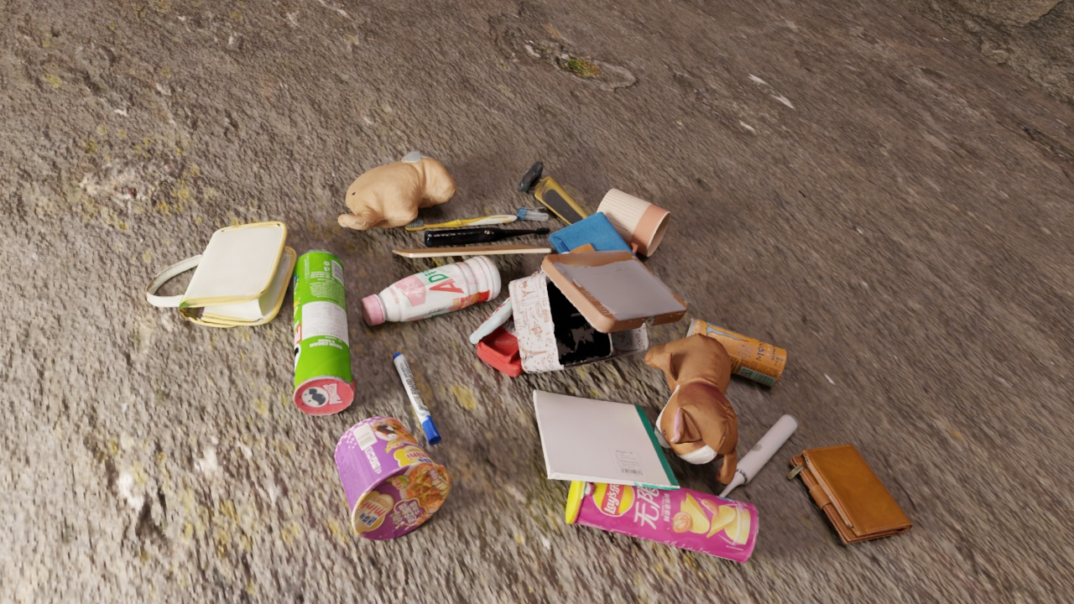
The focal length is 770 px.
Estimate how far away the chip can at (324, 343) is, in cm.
99.5
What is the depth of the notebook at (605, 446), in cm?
93.6
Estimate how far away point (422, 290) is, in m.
1.055
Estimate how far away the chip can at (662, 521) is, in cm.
89.0
